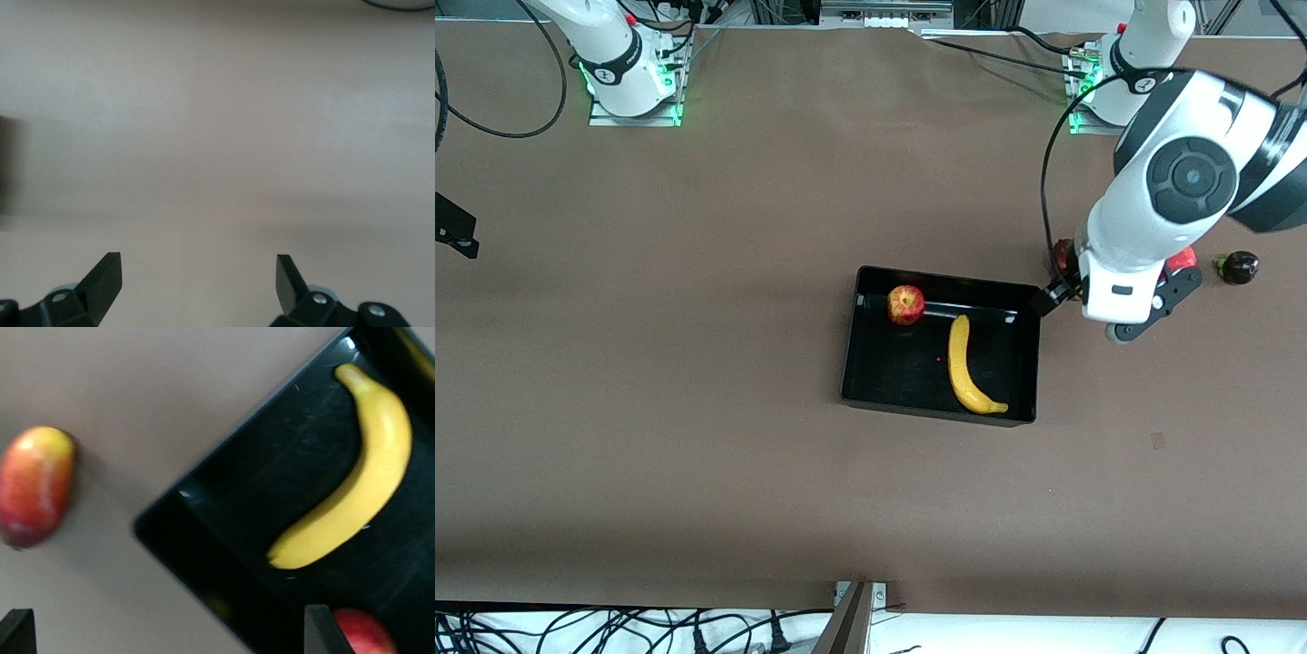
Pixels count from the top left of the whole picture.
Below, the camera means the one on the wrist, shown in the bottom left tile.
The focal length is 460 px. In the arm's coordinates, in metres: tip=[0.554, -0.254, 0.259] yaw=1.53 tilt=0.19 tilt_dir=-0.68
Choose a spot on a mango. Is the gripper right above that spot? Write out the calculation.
Mango: at (35, 485)
Spot straight below the gripper: (224, 441)
Gap right in the picture ≈ -0.166 m
Gap up in the picture ≈ -0.032 m
Picture right, in the arm's axes = (cos(yaw), sin(yaw)) = (cos(1.53), sin(1.53)) = (0.041, 0.999)
Picture up, in the arm's axes = (-sin(yaw), cos(yaw)) = (-0.999, 0.041)
Move = gap right × picture right + gap up × picture up = -0.166 × (0.041, 0.999) + (-0.032) × (-0.999, 0.041) = (0.025, -0.167) m
Target = tip + move = (0.554, -0.254) + (0.025, -0.167) = (0.579, -0.421) m
Distance to move = √(0.025² + (-0.167)²) = 0.169 m
Lined up (within 0.02 m)? 0.169 ≥ 0.02, so no
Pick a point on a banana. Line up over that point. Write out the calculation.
Banana: at (353, 473)
Spot straight below the gripper: (224, 441)
Gap right in the picture ≈ 0.116 m
Gap up in the picture ≈ -0.025 m
Picture right, in the arm's axes = (cos(yaw), sin(yaw)) = (cos(1.53), sin(1.53)) = (0.041, 0.999)
Picture up, in the arm's axes = (-sin(yaw), cos(yaw)) = (-0.999, 0.041)
Move = gap right × picture right + gap up × picture up = 0.116 × (0.041, 0.999) + (-0.025) × (-0.999, 0.041) = (0.030, 0.115) m
Target = tip + move = (0.554, -0.254) + (0.030, 0.115) = (0.584, -0.139) m
Distance to move = √(0.030² + 0.115²) = 0.119 m
Lined up already (within 0.02 m)? 0.119 ≥ 0.02, so no
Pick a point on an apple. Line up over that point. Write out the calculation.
Apple: at (366, 634)
Spot straight below the gripper: (224, 441)
Gap right in the picture ≈ 0.128 m
Gap up in the picture ≈ -0.163 m
Picture right, in the arm's axes = (cos(yaw), sin(yaw)) = (cos(1.53), sin(1.53)) = (0.041, 0.999)
Picture up, in the arm's axes = (-sin(yaw), cos(yaw)) = (-0.999, 0.041)
Move = gap right × picture right + gap up × picture up = 0.128 × (0.041, 0.999) + (-0.163) × (-0.999, 0.041) = (0.168, 0.121) m
Target = tip + move = (0.554, -0.254) + (0.168, 0.121) = (0.722, -0.133) m
Distance to move = √(0.168² + 0.121²) = 0.207 m
Lined up already (within 0.02 m)? 0.207 ≥ 0.02, so no
